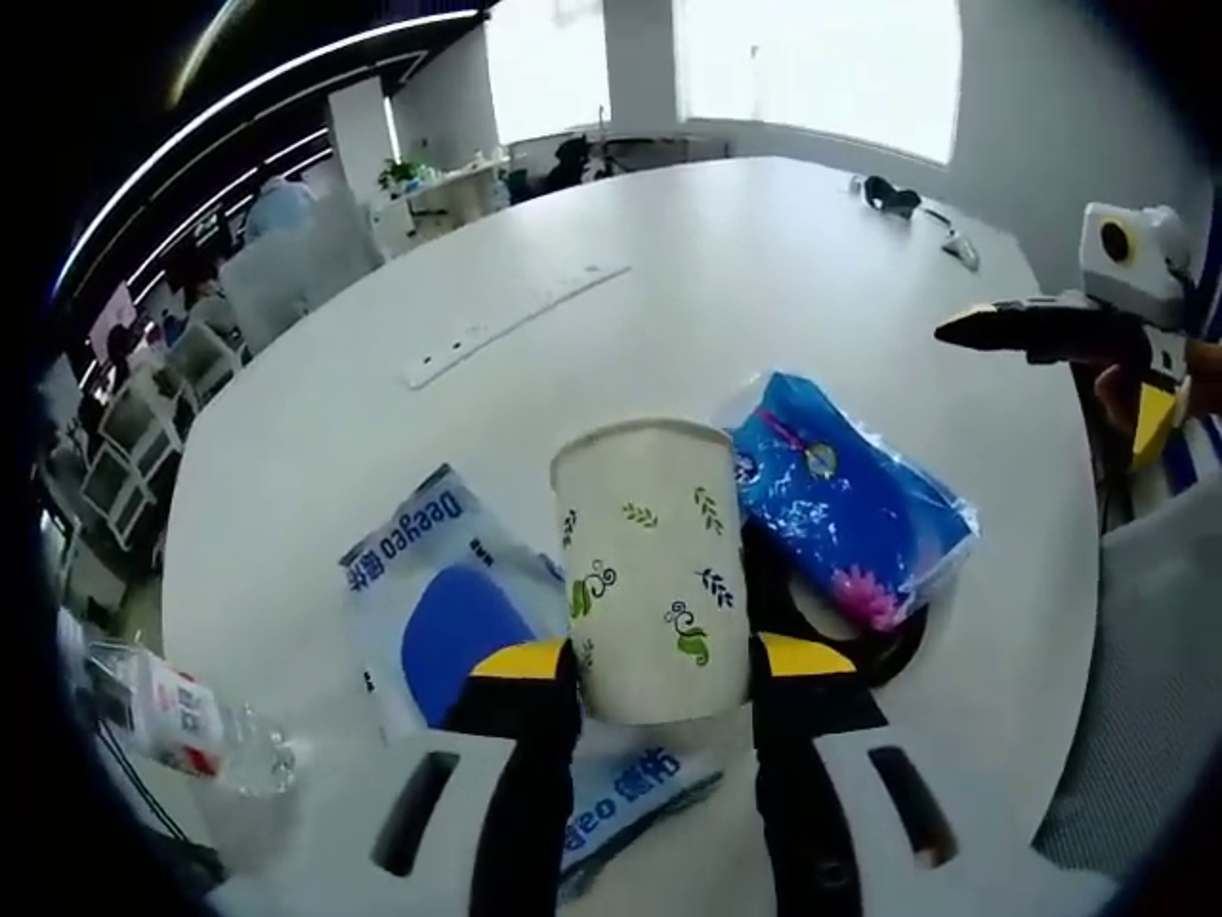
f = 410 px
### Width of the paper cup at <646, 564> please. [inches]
1.9 in

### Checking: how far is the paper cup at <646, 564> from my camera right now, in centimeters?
10.0 cm

